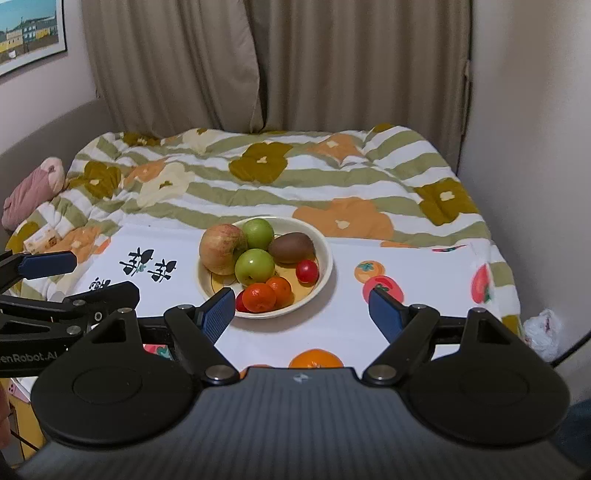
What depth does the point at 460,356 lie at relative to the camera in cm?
5.6

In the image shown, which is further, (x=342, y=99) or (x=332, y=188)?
(x=342, y=99)

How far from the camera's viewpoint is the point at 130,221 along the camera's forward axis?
870 mm

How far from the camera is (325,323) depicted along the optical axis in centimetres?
33.6

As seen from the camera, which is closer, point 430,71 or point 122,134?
point 430,71

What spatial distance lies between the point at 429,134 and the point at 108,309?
151.7cm

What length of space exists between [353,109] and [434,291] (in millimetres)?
1155

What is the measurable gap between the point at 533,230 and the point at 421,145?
54.5cm

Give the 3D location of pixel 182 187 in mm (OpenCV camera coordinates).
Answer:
(-437, -149, 961)

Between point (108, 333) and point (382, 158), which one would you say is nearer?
point (108, 333)

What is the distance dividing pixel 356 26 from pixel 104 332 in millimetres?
1384

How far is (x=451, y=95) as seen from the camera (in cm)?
109.4

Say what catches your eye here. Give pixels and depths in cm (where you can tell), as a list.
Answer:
- flowered quilt [258, 177]: 99.5 cm
- white printed cloth [369, 325]

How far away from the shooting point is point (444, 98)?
1143 mm

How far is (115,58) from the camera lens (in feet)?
3.759

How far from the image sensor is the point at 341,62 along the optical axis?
1.137 metres

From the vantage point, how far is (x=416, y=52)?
103.4cm

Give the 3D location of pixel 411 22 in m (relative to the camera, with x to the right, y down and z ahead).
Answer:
(0.525, -0.957, 0.942)
